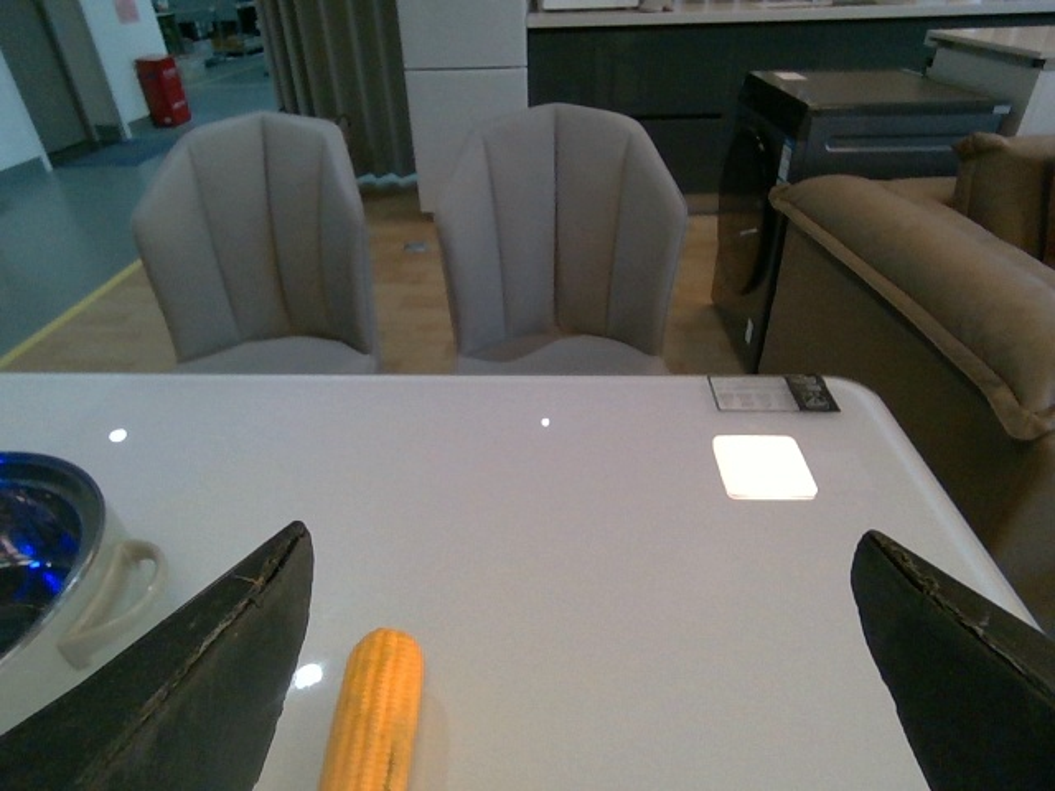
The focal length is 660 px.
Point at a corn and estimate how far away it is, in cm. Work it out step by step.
Position in the image: (375, 711)
Opposite edges: (337, 706), (418, 720)
Apparent span = √((418 − 337)² + (720 − 706)²) = 82 px
True span ≈ 4.8 cm
Depth = focal length × true span / apparent span = 660 × 4.8 / 82 = 38.6 cm
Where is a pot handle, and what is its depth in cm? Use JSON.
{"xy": [116, 595], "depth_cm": 37.8}
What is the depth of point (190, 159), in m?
1.213
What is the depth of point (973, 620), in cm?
7.8
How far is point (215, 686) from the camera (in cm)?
7.4
